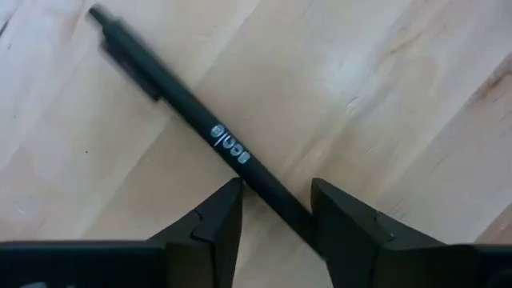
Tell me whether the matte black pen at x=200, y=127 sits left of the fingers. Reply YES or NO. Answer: YES
